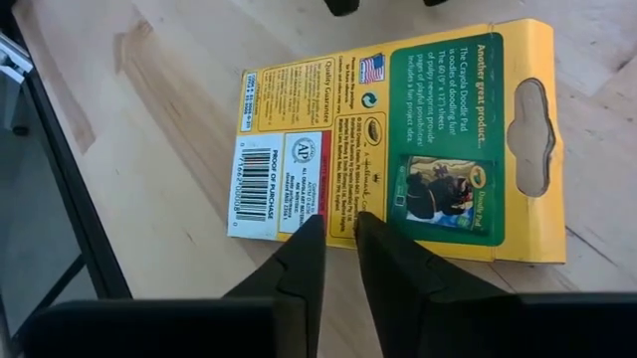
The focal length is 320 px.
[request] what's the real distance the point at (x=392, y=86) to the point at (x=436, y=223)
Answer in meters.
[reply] 0.043
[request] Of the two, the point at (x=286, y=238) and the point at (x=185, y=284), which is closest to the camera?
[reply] point at (x=286, y=238)
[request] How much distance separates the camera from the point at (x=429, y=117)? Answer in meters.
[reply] 0.093
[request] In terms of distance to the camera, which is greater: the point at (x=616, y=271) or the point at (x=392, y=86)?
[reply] point at (x=392, y=86)
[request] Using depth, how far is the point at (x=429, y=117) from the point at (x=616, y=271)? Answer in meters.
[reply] 0.057
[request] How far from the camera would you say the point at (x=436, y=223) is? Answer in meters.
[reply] 0.090
